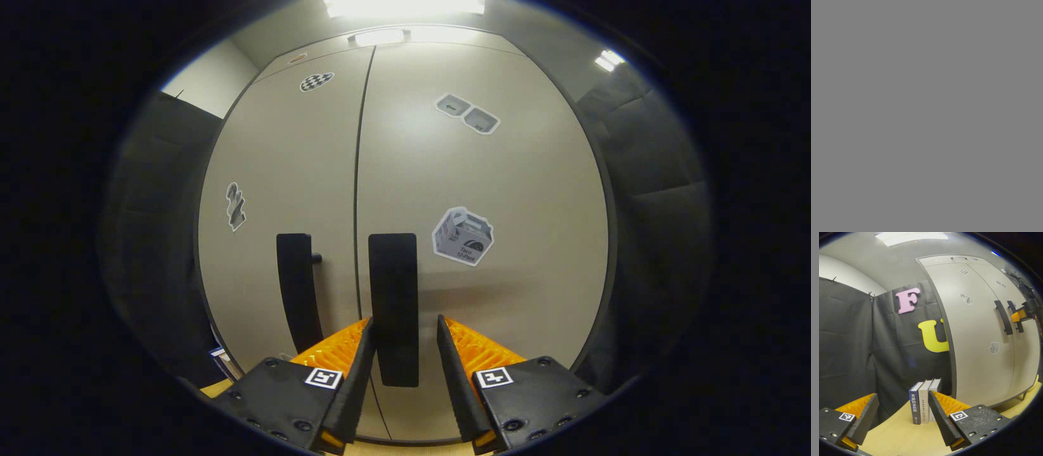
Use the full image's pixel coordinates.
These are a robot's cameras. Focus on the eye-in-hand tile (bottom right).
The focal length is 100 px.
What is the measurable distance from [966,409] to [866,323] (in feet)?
3.74

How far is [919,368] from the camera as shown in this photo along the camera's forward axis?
34.90 inches

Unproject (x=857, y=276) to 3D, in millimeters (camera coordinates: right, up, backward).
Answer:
(-1295, 1602, -1122)

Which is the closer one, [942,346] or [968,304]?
[968,304]

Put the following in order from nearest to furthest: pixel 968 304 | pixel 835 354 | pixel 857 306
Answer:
pixel 968 304
pixel 835 354
pixel 857 306

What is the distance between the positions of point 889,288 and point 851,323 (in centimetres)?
223.6

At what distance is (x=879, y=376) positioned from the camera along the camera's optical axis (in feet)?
2.93

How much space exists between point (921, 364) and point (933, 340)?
268 mm

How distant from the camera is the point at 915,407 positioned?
1.312ft

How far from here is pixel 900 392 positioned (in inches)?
35.32

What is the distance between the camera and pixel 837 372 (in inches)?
18.70

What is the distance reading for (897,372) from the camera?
2.974ft

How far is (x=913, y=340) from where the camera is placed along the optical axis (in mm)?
907

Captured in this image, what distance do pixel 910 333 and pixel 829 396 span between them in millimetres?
957

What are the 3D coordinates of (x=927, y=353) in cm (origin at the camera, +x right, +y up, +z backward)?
(-3.0, -9.2, -88.3)

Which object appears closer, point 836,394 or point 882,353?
point 836,394

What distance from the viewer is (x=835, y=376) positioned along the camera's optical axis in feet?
1.47
